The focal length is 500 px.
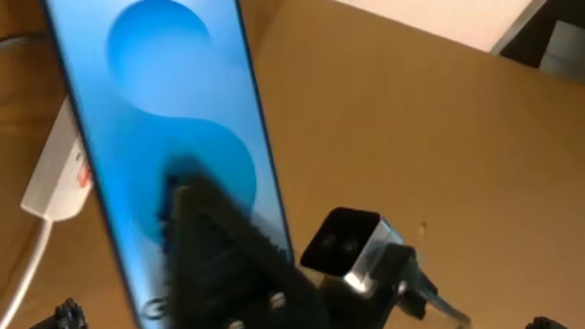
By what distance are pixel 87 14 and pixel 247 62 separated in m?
0.063

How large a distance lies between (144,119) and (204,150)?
0.087 feet

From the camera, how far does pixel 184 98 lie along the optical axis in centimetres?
19.8

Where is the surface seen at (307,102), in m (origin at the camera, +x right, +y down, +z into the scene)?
(0.026, -0.101, 0.824)

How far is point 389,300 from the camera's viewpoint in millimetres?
235

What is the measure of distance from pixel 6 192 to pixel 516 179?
66.3cm

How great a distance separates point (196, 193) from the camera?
18.0 centimetres

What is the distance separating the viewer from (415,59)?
804mm

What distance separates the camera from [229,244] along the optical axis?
18.2cm

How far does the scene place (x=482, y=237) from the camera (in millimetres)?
747

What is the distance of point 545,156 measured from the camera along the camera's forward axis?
0.745m

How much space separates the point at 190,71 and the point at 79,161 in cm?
27.9

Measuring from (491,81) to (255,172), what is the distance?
2.181ft

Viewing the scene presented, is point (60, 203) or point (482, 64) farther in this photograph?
point (482, 64)

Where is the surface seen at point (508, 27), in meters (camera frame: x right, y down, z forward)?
(0.301, -0.191, 0.687)

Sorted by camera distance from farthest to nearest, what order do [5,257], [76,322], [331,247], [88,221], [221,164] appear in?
1. [88,221]
2. [5,257]
3. [331,247]
4. [221,164]
5. [76,322]

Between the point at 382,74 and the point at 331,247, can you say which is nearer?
the point at 331,247

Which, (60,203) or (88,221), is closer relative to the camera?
(60,203)

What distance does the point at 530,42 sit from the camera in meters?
0.784

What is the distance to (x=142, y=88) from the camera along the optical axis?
0.191m

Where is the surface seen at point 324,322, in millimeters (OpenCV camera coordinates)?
(13, 60, 192)

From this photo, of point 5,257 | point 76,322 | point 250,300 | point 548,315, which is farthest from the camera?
point 548,315

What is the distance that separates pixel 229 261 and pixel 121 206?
48 mm
